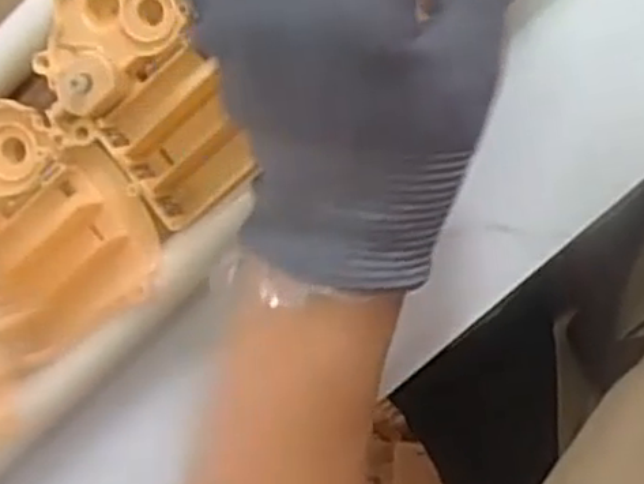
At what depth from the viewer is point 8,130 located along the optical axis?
13.99 inches

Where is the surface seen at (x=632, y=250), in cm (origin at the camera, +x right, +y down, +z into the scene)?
(15.3, 0.4, 44.8)

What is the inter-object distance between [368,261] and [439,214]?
0.024 m

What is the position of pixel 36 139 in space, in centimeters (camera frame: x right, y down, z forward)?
(-10.4, -3.8, 35.1)

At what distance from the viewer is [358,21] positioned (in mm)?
230

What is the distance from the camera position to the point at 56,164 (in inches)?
13.63

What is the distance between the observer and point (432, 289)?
34.3cm

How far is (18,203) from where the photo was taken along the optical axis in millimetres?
355

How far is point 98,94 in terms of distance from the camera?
337mm

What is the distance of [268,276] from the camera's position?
0.278m

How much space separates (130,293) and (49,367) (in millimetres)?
44

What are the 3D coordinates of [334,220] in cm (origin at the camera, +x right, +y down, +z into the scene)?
(0.4, -0.6, 25.8)

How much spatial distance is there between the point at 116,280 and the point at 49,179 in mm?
44

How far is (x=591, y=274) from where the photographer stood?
1.500ft

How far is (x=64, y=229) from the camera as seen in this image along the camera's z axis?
35.3 centimetres
